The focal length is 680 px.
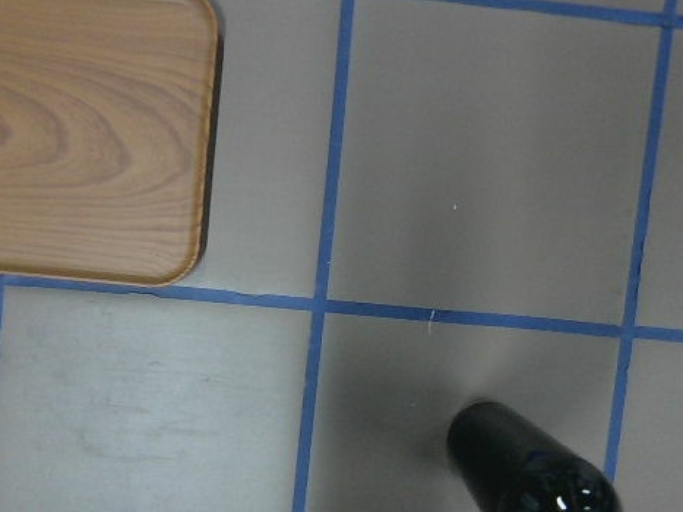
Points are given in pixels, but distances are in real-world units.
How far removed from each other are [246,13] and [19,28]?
0.546 feet

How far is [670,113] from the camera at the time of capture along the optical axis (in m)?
0.53

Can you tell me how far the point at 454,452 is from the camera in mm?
494

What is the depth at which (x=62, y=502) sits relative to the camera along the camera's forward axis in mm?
508

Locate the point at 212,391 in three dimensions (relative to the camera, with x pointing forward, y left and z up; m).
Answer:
(0.513, 0.099, -0.104)

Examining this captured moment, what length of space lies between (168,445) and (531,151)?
35.8 cm

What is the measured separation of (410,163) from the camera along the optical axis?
52.0 centimetres

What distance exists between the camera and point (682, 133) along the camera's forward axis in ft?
1.74

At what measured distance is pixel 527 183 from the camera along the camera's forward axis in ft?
1.72

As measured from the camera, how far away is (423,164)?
0.52 meters

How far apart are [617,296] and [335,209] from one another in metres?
0.23

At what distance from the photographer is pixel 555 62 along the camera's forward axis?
1.721ft

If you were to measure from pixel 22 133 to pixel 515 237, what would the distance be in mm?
379

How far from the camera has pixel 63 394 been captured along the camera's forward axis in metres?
0.51

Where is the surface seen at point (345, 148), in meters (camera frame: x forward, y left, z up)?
(0.517, -0.003, 0.081)

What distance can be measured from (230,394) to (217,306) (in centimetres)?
6.8

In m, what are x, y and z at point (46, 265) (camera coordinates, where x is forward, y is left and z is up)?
(0.505, 0.222, -0.007)

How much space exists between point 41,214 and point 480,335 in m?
0.34
